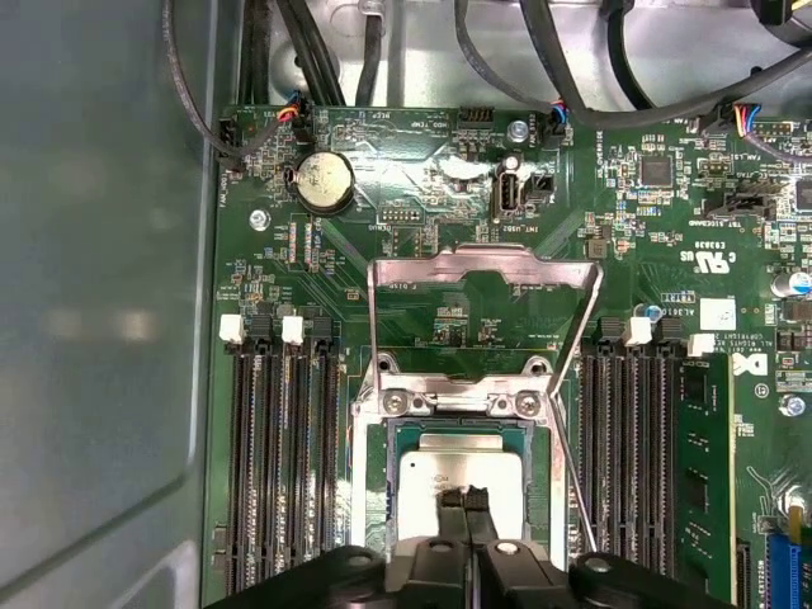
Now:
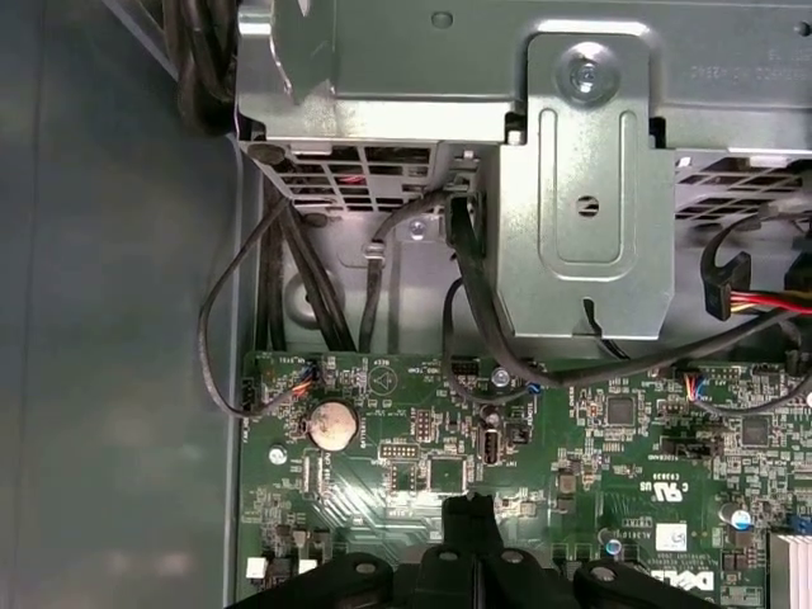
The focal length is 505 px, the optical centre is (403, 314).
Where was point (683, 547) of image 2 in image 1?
[731, 325]
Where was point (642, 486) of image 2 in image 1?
[683, 256]
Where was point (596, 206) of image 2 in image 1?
out of view
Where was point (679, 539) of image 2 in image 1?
[727, 317]
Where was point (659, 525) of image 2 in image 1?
[703, 301]
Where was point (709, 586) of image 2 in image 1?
[763, 371]
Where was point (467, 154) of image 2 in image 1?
out of view
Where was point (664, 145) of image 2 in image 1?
out of view
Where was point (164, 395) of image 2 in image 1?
[114, 22]
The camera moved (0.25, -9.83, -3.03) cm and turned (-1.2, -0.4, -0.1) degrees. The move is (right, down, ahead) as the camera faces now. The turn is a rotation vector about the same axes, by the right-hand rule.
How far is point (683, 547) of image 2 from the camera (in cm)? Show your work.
Match in image 1: (731, 325)
Lens distortion: small
Without the rotation = (731, 325) rotated by (1.2, 0.4, 0.1) degrees = (736, 315)
Shift in y = 315 - 547 = -232 px
Pixels from centre = 315 - 314 = 1 px
Depth = (focal length · move down - pixels from centre · move ahead) / shift = (505 · (-9.83) - 1 · (-3.03)) / (-232) = (-4964.15 - (-3.03)) / (-232) = -4961.12 / (-232) = 21.4 cm
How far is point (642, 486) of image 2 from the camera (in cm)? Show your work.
Match in image 1: (683, 256)
Lens distortion: small
Without the rotation = (683, 256) rotated by (1.2, 0.4, 0.1) degrees = (688, 246)
Shift in y = 246 - 486 = -240 px
Pixels from centre = 246 - 314 = -68 px
Depth = (focal length · move down - pixels from centre · move ahead) / shift = (505 · (-9.83) - (-68) · (-3.03)) / (-240) = (-4964.15 - 206.04) / (-240) = -5170.19 / (-240) = 21.5 cm
